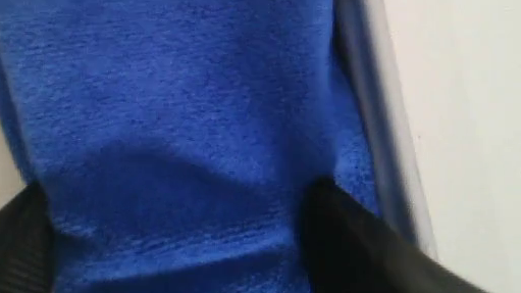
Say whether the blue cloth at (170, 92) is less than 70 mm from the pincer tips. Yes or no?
yes
